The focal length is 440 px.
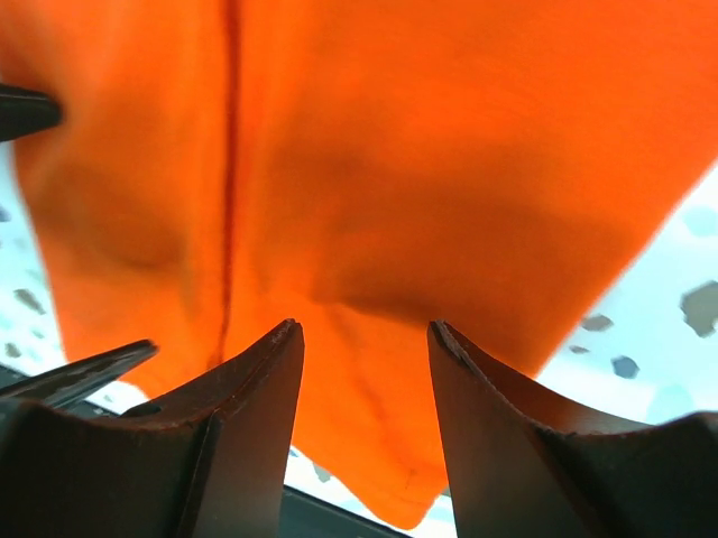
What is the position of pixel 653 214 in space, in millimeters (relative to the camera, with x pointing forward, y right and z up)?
(115, 75, 16)

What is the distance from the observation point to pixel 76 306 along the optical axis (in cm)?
21.2

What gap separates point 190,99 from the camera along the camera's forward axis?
136 millimetres

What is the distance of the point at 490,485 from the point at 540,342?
0.266 ft

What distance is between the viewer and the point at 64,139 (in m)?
0.162

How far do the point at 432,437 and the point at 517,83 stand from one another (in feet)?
0.465

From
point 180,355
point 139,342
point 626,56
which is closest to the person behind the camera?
point 626,56

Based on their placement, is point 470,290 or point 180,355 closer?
point 470,290

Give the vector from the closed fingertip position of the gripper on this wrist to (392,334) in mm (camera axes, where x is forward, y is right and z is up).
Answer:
(15, 10, -4)

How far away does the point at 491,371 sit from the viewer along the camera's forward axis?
0.096 m

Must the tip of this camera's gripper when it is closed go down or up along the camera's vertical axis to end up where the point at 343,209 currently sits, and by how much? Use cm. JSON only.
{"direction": "up", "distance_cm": 3.9}

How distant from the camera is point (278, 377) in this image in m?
0.108

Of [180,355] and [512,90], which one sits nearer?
[512,90]

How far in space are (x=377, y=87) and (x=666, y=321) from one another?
4.33 inches

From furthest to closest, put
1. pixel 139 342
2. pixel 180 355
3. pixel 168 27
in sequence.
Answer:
1. pixel 180 355
2. pixel 139 342
3. pixel 168 27

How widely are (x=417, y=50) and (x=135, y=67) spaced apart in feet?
0.292

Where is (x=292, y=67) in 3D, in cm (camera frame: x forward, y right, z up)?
(12.1, -2.1, 5.7)

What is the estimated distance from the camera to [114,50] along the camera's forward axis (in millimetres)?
134

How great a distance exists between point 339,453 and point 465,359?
12.7 centimetres

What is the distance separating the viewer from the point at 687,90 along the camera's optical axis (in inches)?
3.87

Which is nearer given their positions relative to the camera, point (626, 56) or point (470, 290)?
point (626, 56)

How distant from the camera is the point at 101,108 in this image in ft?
0.490

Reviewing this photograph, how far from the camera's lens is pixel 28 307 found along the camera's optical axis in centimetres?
24.9

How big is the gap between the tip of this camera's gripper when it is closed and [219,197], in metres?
0.067

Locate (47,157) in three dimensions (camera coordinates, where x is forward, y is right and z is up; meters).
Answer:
(0.169, -0.124, 0.046)

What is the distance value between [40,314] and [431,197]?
0.789 ft

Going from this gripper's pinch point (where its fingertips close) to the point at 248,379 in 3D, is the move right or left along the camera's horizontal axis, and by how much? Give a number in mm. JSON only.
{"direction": "left", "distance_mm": 24}
